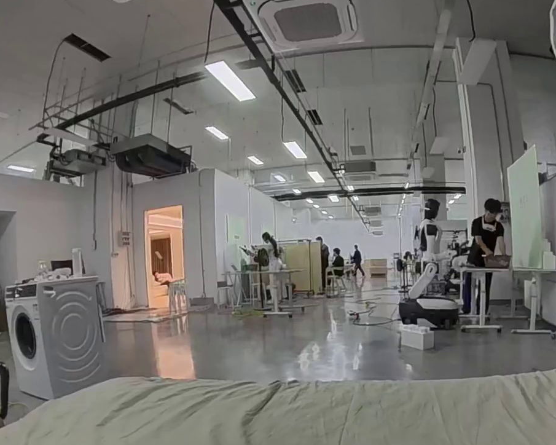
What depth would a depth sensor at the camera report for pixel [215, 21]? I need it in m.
roughly 5.05 m
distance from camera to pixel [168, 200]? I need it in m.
roughly 7.84 m
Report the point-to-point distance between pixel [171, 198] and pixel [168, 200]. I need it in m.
roughly 0.08 m
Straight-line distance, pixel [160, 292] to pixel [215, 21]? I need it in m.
roughly 5.60 m
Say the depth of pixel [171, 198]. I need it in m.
roughly 7.84 m
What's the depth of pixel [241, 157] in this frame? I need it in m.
roughly 8.60 m
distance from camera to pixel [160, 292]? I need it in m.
roughly 7.70 m
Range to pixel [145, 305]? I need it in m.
roughly 7.46 m
